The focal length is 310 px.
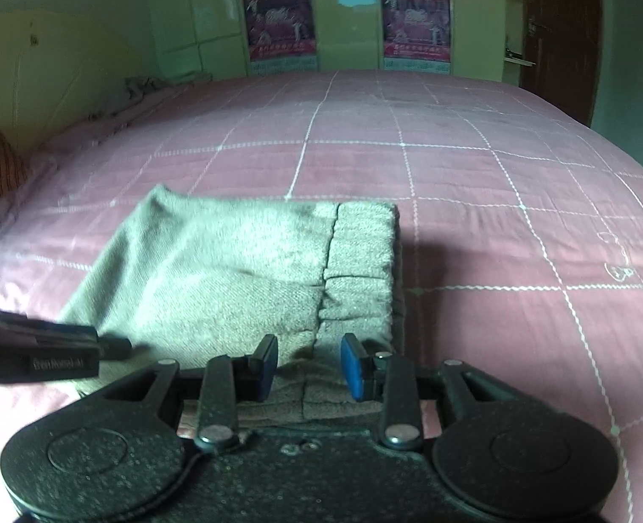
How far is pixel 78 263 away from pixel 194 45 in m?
1.861

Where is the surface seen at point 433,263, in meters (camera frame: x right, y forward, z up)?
(0.103, 0.278, -0.001)

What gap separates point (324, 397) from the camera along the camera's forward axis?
0.137 metres

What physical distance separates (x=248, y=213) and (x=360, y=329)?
14.8cm

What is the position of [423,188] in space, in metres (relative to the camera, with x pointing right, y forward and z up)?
(0.128, 0.375, 0.091)

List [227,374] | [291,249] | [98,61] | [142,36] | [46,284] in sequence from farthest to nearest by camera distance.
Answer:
[142,36], [98,61], [46,284], [291,249], [227,374]

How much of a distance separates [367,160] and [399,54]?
1.527 meters

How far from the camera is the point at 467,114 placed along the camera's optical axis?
23.49 inches

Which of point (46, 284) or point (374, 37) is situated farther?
point (374, 37)

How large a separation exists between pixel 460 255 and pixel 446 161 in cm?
21.0

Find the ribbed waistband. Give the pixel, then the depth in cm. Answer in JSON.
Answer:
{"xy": [361, 261], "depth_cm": 20.4}

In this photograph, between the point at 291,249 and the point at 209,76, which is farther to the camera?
the point at 209,76

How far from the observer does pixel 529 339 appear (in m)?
0.206

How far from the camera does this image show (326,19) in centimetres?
138.8

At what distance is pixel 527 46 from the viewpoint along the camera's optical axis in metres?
1.498

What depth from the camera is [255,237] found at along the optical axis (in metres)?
0.248

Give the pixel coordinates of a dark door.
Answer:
[561, 44]

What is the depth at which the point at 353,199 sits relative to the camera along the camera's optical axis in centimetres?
37.0

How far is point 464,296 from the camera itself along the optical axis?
246mm
